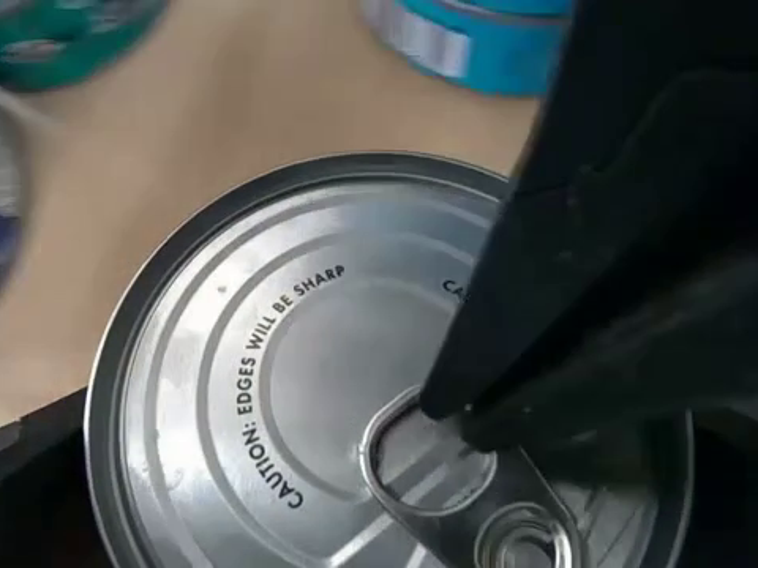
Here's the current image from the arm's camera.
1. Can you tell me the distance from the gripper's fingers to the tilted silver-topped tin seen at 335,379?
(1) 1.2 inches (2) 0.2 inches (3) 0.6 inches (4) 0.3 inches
(1) 1.2 inches
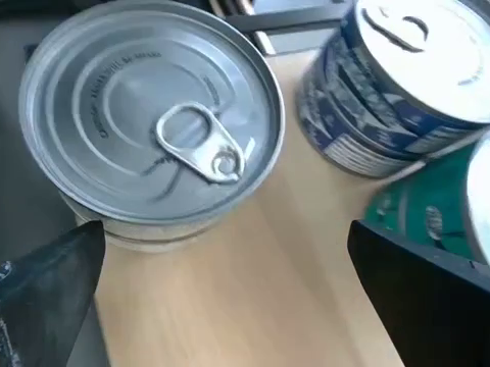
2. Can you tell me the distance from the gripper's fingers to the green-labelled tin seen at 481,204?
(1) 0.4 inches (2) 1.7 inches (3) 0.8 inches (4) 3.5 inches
(4) 3.5 inches
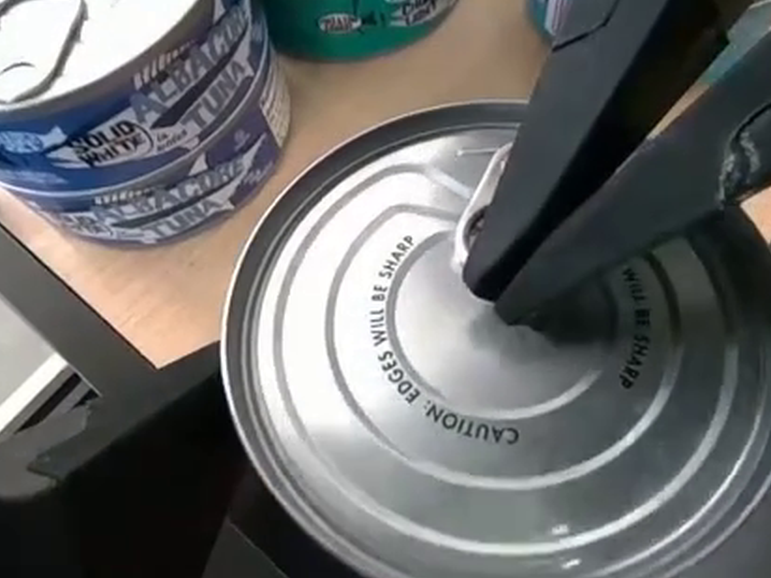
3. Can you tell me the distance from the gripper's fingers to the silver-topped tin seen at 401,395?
1.1 inches
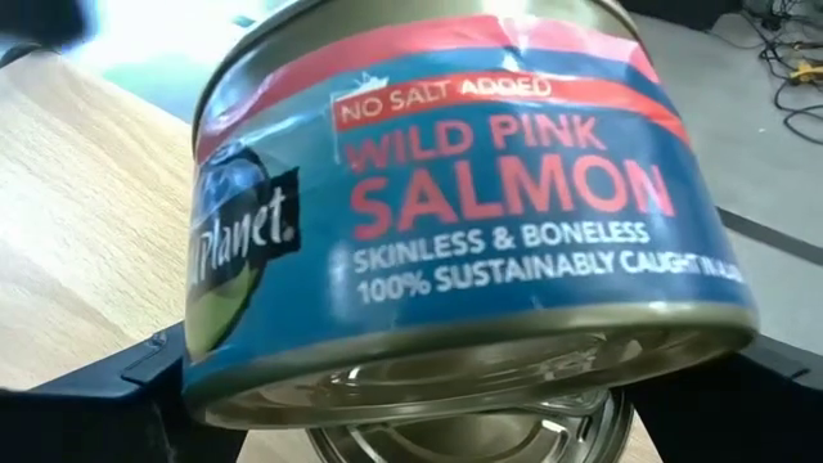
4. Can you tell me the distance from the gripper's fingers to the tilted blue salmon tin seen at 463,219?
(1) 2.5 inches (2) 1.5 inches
(1) 2.5 inches
